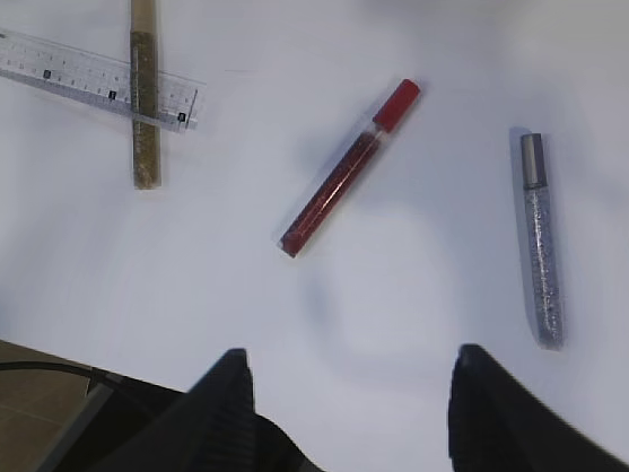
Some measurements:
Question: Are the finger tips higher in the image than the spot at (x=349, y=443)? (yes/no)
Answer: yes

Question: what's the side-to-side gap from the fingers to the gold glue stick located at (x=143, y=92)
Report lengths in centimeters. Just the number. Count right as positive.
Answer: -12.3

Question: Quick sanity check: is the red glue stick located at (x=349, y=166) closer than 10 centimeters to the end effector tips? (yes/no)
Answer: no

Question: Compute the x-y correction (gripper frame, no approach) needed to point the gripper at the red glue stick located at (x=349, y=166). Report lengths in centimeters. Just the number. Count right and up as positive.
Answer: 0.5, -2.3

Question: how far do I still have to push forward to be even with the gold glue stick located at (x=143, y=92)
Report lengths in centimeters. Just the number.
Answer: 26.4

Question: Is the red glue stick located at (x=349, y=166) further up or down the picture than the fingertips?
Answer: up

